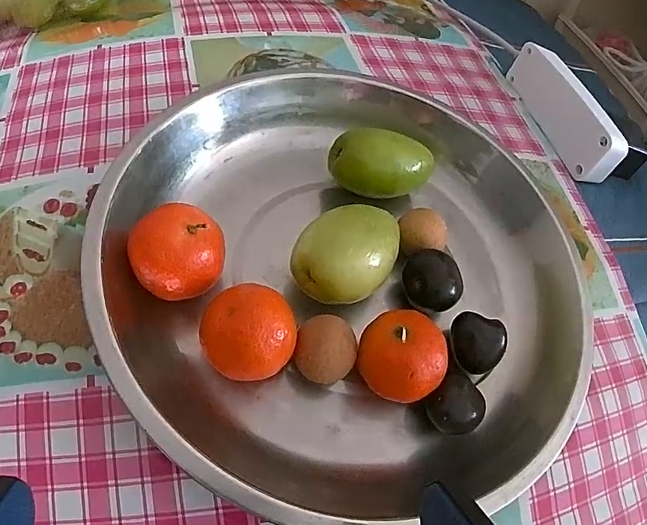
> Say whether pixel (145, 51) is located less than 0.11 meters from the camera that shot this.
No.
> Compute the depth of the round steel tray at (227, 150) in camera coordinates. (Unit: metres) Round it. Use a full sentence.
The depth at the round steel tray at (227, 150) is 0.23 meters.
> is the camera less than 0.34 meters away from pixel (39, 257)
Yes.
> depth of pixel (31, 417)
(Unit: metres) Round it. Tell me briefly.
The photo places pixel (31, 417) at a depth of 0.15 meters.
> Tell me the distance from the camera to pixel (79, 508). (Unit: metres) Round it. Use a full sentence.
Seen from the camera, pixel (79, 508) lies at a depth of 0.13 meters.
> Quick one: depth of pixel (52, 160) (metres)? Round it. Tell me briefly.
Pixel (52, 160) sits 0.22 meters from the camera.
